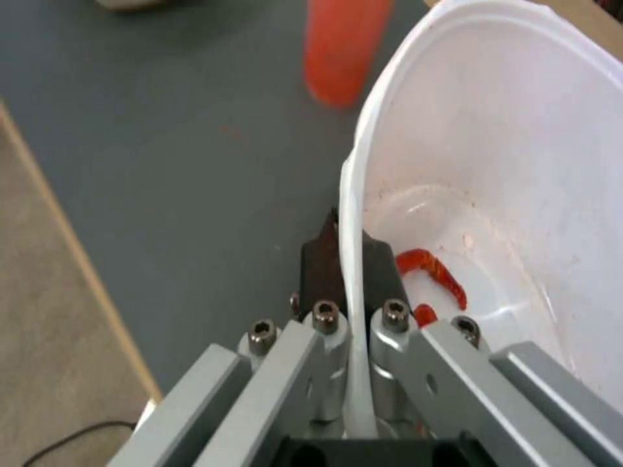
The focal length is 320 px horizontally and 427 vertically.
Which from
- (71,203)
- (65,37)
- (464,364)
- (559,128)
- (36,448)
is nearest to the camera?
(464,364)

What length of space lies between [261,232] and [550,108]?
187mm

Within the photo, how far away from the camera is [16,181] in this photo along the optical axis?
3.042 feet

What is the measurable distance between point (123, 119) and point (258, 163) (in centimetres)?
10.6

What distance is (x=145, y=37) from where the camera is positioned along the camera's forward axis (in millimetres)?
276

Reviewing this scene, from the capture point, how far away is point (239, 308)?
0.206 m

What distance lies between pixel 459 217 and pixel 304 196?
0.366ft

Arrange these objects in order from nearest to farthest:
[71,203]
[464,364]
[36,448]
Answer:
[464,364] < [71,203] < [36,448]

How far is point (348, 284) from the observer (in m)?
0.106

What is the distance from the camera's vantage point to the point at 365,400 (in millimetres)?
98

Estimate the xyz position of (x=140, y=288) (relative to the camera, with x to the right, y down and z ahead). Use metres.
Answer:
(-0.108, 0.027, 0.199)

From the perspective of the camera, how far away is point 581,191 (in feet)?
0.607

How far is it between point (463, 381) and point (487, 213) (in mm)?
175

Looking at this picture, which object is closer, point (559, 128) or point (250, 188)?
point (559, 128)

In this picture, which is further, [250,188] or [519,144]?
[250,188]

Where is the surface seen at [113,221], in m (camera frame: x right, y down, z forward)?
(-0.134, -0.006, 0.212)

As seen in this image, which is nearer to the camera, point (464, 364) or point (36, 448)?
point (464, 364)

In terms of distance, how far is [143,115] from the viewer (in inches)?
9.71

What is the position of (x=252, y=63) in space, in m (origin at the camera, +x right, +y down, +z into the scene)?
(-0.054, -0.116, 0.287)

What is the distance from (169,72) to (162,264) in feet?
0.439

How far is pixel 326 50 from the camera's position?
0.247 m

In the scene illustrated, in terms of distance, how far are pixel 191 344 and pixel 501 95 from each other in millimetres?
214

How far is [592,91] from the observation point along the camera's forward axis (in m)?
0.166
